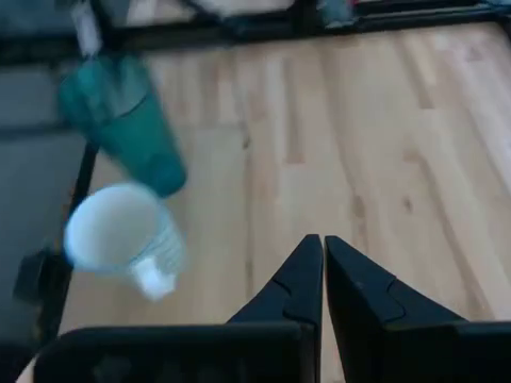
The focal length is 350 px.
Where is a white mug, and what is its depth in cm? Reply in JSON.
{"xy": [122, 235], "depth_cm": 33.4}
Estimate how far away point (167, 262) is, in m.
0.327
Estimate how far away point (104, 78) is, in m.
0.333
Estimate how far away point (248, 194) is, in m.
0.489
